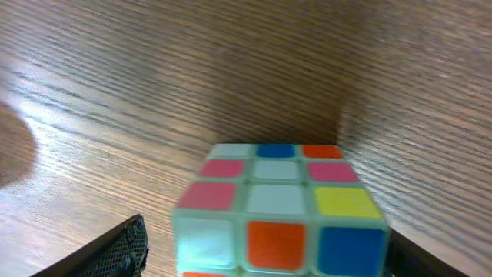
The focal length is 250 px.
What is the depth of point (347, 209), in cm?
6.6
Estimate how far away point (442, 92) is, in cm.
10.0
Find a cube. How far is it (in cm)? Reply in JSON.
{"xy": [277, 214], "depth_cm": 6.5}
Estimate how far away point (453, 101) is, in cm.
10.1
